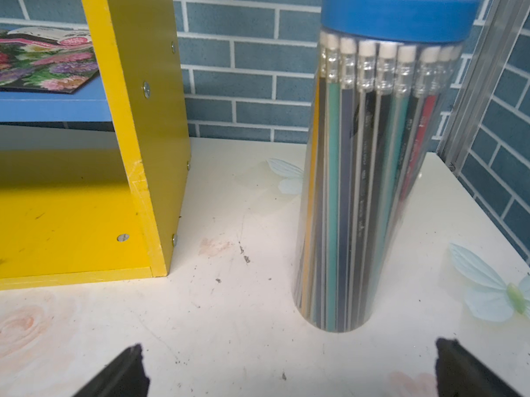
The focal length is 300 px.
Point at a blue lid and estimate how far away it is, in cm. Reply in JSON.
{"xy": [400, 16], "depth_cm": 11.2}
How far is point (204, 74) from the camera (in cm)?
44.9
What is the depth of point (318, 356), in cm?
21.2
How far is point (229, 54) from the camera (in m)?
0.435
